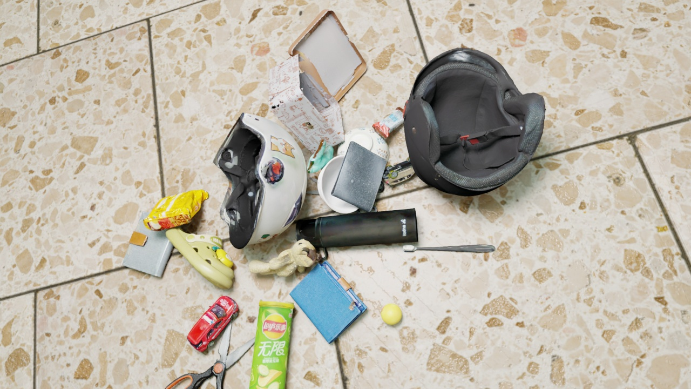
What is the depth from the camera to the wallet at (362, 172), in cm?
100.4
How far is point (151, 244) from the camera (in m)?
1.08
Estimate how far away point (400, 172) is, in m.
1.02
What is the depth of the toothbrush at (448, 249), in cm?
98.3
